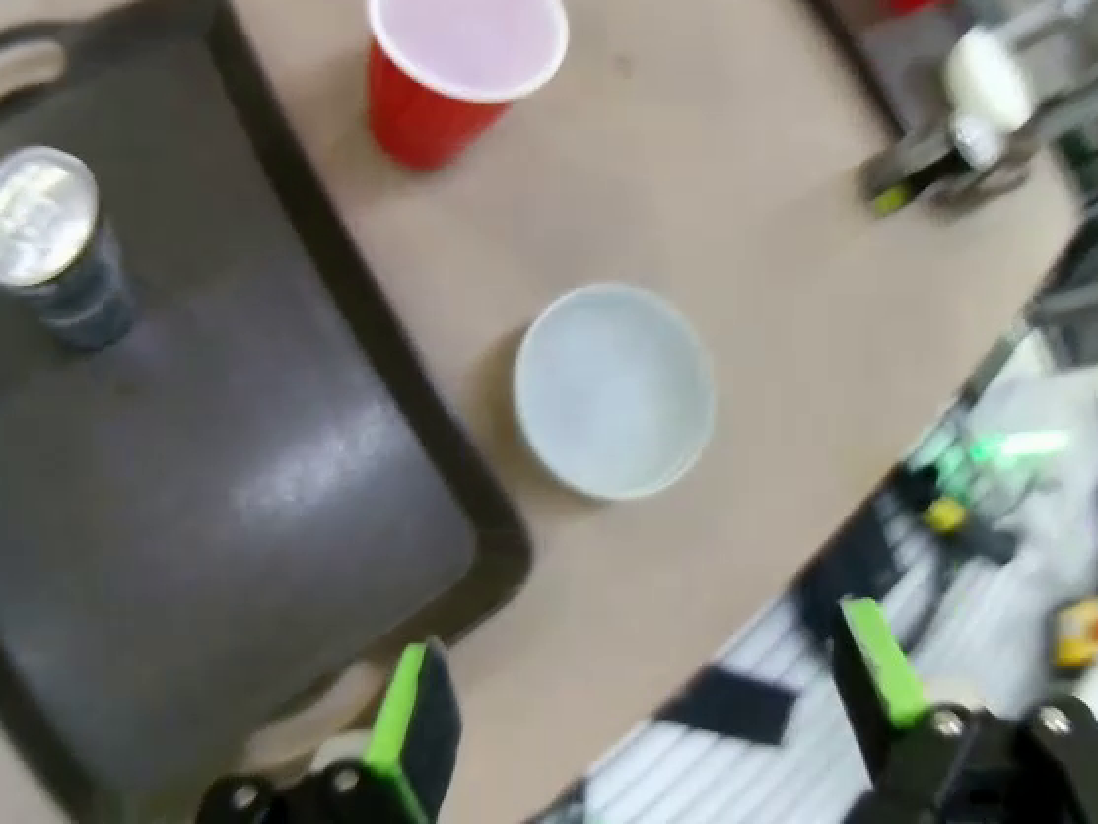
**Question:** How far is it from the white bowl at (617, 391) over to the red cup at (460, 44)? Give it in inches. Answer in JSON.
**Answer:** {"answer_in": 8.1}

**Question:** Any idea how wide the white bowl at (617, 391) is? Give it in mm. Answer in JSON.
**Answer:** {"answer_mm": 116}

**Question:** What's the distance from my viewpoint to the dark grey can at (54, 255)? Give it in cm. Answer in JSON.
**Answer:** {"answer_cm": 18.3}

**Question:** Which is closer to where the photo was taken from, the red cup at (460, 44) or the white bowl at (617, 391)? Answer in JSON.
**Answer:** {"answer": "red cup"}

